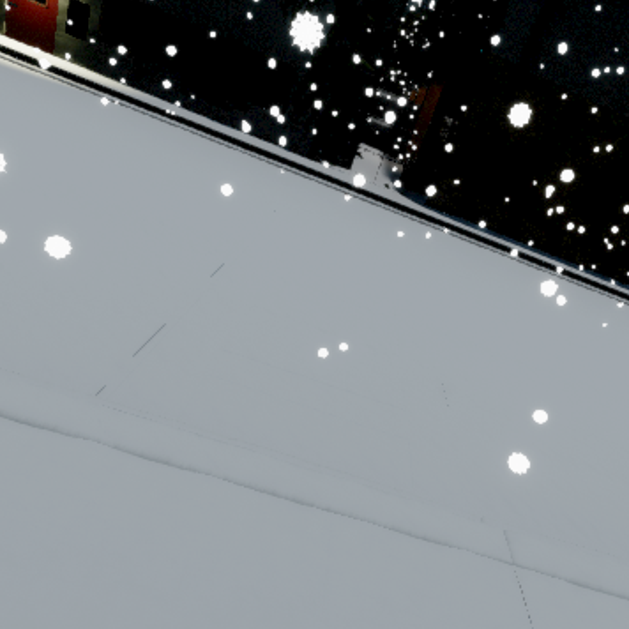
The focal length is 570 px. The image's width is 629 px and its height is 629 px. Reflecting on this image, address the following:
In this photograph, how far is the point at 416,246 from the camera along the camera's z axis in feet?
46.0

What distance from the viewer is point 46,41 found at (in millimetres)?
20228

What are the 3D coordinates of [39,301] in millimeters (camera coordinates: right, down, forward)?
(-2363, -67, 5322)

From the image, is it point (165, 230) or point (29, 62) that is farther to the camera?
point (29, 62)

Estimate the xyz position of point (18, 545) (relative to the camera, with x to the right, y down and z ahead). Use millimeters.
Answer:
(-1290, 1028, 2533)

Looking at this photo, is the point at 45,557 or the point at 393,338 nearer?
the point at 45,557

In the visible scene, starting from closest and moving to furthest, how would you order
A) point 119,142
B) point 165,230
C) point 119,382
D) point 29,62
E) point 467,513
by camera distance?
point 467,513
point 119,382
point 165,230
point 119,142
point 29,62

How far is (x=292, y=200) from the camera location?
1379 centimetres

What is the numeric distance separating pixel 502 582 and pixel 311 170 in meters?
16.1

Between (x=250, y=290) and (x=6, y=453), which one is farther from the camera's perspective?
(x=250, y=290)

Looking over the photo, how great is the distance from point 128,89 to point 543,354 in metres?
15.8

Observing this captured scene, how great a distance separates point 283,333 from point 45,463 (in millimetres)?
3559

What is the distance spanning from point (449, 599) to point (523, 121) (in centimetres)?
352

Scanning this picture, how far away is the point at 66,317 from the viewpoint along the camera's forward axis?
5.20 meters

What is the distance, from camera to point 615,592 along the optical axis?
3.37 metres

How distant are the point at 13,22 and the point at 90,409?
2058 cm

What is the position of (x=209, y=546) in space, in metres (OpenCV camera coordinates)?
(-0.53, 1.19, 2.81)

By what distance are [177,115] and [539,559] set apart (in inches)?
676

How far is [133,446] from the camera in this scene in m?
3.35

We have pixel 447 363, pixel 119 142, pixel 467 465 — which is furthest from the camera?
pixel 119 142

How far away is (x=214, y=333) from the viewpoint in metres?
5.82

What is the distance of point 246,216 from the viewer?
10.8 metres

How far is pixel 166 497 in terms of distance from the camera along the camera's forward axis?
10.0 ft
